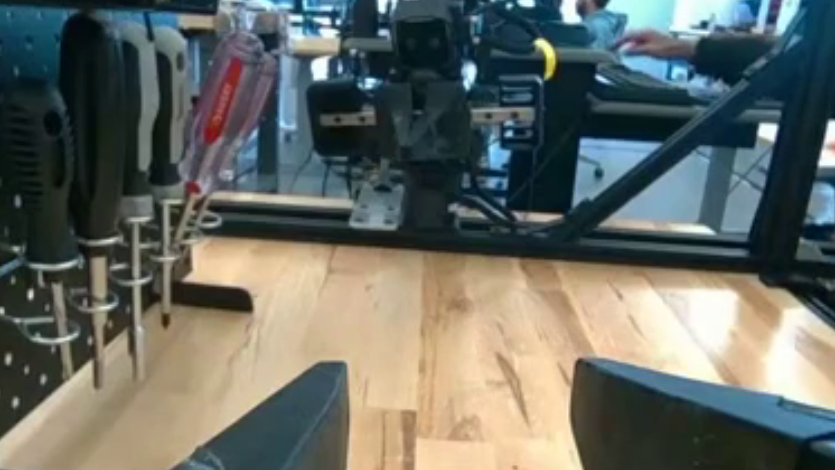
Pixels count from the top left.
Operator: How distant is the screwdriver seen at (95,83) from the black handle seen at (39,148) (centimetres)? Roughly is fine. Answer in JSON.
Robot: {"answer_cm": 5}
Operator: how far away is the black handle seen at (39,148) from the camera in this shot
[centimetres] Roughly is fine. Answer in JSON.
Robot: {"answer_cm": 30}
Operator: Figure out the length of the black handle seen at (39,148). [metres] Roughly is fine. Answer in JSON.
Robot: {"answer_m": 0.08}
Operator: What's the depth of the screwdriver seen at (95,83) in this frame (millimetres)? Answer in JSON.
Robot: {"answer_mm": 327}
